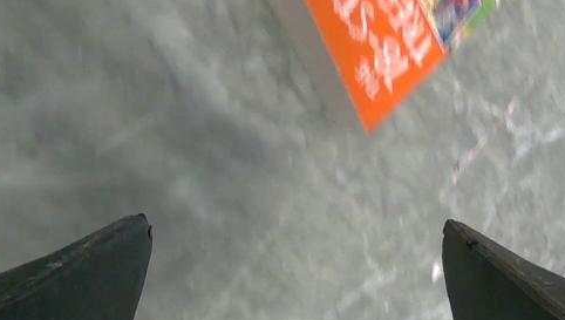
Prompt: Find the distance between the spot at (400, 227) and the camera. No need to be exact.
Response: approx. 316 mm

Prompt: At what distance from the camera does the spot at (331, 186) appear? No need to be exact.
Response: approx. 275 mm

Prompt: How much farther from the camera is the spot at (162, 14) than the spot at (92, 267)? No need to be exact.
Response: approx. 92 mm

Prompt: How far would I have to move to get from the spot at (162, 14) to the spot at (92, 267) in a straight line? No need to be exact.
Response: approx. 123 mm

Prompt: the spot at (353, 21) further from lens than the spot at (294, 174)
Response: no

